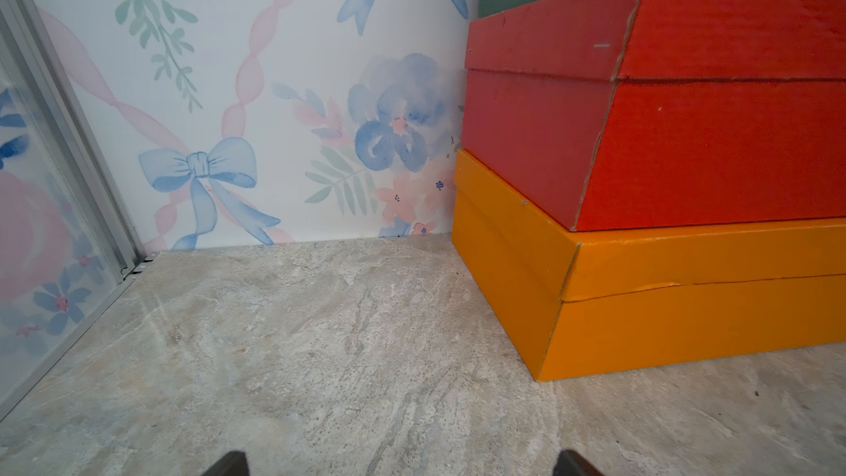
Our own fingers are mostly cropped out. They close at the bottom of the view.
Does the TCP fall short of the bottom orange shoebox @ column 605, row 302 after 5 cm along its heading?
Yep
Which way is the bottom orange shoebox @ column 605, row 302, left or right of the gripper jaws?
Hmm, right.
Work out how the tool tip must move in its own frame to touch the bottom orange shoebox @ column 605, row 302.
Move the gripper 13.7 cm to the right, 2.3 cm down and 12.6 cm forward.
